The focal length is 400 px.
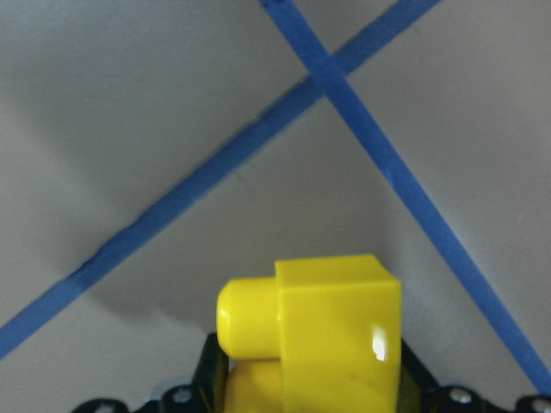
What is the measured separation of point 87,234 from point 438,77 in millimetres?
154

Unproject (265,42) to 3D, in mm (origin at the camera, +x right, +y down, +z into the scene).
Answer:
(-5, -63, 151)

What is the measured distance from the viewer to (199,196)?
0.159 metres

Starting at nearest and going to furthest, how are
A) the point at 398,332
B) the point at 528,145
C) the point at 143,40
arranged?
the point at 398,332 < the point at 143,40 < the point at 528,145

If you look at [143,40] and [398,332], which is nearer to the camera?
[398,332]

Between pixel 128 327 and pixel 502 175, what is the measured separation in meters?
0.171

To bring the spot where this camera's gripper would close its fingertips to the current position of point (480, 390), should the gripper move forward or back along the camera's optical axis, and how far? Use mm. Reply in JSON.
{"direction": "forward", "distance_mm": 30}

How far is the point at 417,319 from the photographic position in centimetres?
18.0

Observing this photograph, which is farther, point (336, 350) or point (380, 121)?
point (380, 121)

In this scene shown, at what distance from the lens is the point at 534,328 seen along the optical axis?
0.188 m

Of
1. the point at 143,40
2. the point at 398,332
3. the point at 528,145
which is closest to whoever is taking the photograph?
the point at 398,332

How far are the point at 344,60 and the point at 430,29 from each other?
3.6 centimetres

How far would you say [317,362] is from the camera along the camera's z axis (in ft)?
0.420

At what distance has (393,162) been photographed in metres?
0.165

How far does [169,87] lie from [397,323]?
0.381 feet

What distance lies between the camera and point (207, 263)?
0.165 m

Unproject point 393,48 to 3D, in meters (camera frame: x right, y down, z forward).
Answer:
(0.045, -0.063, 0.157)

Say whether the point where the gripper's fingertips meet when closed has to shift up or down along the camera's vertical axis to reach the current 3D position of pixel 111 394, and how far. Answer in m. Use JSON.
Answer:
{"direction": "down", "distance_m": 0.023}

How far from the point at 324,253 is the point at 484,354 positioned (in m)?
0.094

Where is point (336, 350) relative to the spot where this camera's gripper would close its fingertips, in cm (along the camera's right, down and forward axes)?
(0.6, -1.2, -3.3)

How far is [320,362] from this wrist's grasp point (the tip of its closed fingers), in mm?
33

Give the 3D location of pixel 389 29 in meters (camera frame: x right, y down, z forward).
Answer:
(0.043, -0.069, 0.155)

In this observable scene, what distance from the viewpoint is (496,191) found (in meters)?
0.173

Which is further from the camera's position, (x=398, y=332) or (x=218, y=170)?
(x=218, y=170)

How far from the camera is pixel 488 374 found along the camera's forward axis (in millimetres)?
190

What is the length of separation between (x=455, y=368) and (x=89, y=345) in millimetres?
164

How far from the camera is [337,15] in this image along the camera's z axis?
15.2cm
